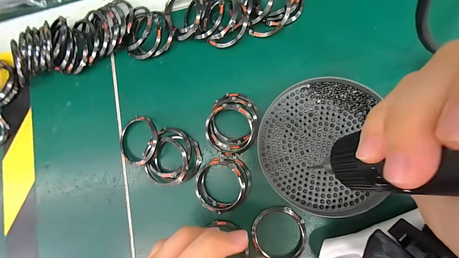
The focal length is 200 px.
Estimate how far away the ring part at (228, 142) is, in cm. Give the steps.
Endpoints: (205, 129), (257, 129)
Physical span ≈ 4.9 cm
Span in the image = 257 − 205 = 52 px
Depth = focal length × physical span / span in the image = 200 × 4.9 / 52 = 18.8 cm
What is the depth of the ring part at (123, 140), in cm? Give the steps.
Endpoints: (139, 116), (139, 165)
Physical span ≈ 4.9 cm
Span in the image = 165 − 116 = 49 px
Depth = focal length × physical span / span in the image = 200 × 4.9 / 49 = 20.0 cm
